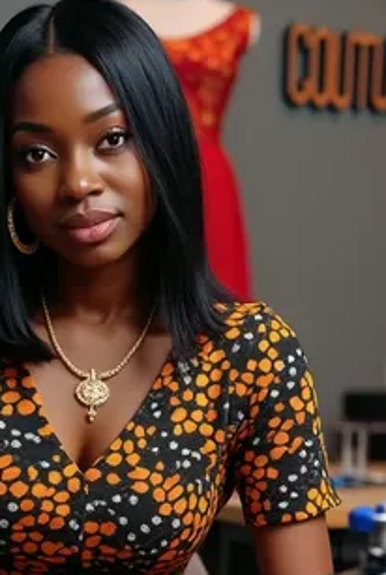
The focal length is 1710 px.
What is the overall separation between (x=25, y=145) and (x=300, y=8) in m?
2.79

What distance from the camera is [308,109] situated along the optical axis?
4.43 meters

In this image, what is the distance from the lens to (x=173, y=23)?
389cm

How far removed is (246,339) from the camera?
179cm

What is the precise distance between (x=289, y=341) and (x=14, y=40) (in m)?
0.42

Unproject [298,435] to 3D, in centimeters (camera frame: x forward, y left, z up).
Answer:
(177, -11, -15)

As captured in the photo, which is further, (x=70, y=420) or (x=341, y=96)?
(x=341, y=96)

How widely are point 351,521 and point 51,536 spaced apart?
22.9 inches

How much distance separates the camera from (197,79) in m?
3.90

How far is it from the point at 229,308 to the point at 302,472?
0.65ft

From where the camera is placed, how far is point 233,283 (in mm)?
3835

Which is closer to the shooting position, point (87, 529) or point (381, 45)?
point (87, 529)

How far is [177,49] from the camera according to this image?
3.83 metres

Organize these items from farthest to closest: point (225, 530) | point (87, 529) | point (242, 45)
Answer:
point (242, 45) → point (225, 530) → point (87, 529)

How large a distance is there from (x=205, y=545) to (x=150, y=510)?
1.64m

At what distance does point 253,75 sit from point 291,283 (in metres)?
0.53

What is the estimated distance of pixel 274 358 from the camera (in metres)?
1.79

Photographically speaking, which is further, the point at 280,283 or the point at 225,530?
the point at 280,283

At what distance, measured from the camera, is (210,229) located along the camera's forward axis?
3.79m

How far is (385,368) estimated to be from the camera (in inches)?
178

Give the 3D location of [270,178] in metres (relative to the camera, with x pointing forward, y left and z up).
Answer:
(4.40, -0.20, 0.27)

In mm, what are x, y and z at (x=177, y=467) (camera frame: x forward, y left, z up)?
(1699, 16, -179)

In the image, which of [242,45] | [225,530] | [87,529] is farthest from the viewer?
[242,45]
